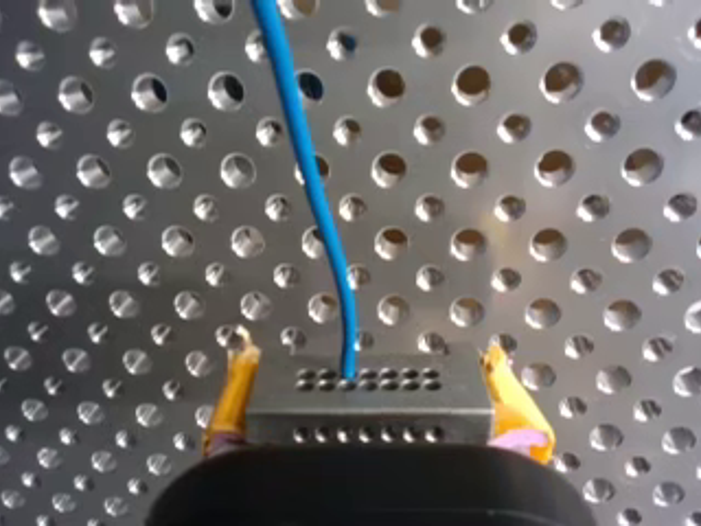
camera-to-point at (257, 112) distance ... 16.7 cm
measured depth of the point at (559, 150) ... 16.1 cm
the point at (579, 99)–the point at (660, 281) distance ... 5.3 cm
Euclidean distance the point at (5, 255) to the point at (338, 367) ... 12.5 cm
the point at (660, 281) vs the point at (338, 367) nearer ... The point at (338, 367)
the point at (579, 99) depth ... 15.4 cm
